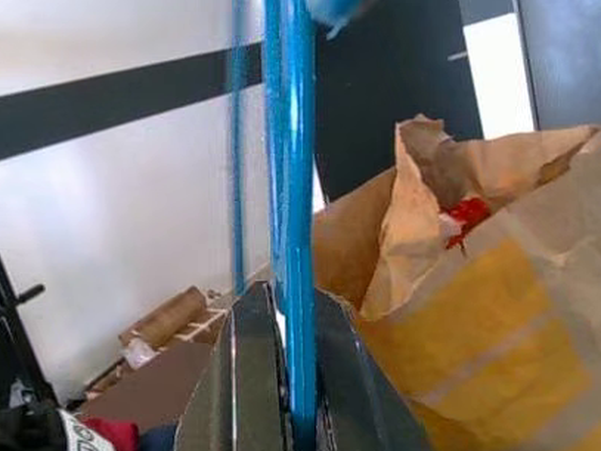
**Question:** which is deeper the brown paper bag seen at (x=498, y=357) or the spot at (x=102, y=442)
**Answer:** the spot at (x=102, y=442)

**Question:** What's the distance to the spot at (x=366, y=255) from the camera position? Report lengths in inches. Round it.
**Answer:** about 16 in

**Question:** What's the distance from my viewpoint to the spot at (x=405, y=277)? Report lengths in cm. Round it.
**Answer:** about 34 cm

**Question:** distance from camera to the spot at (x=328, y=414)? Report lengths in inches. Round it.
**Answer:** about 3 in

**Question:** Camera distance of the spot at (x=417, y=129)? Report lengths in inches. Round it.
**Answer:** about 17 in

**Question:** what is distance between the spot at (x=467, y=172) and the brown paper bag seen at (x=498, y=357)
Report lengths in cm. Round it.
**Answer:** about 17 cm

